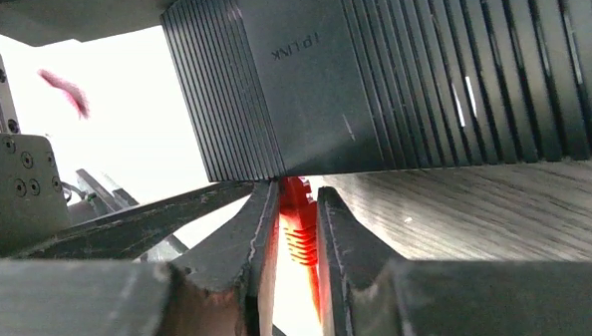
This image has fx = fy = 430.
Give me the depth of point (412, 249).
approx. 14.0 centimeters
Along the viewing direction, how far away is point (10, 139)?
approx. 14.7 centimeters
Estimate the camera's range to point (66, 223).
approx. 16.7 centimeters
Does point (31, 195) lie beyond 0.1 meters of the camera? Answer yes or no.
yes
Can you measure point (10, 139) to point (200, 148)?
approx. 6.3 centimeters
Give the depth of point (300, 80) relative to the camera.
approx. 10.8 centimeters
